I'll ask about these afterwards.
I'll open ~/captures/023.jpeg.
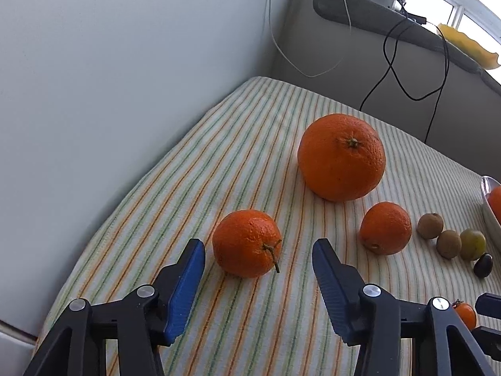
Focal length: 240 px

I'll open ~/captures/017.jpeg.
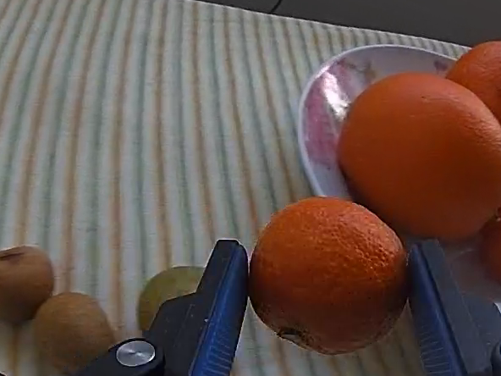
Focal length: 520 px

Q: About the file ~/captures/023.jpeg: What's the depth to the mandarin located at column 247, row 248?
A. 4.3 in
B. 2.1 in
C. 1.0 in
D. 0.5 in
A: A.
